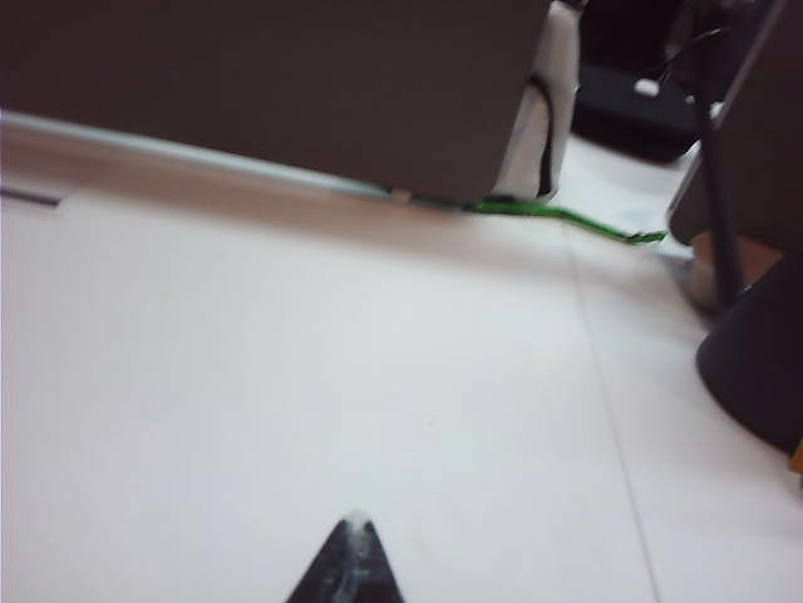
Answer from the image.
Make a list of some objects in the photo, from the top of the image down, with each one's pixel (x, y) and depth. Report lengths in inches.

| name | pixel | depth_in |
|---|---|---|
| black monitor | [760, 121] | 22.5 |
| green cable | [489, 205] | 26.9 |
| black cylindrical base | [752, 362] | 18.6 |

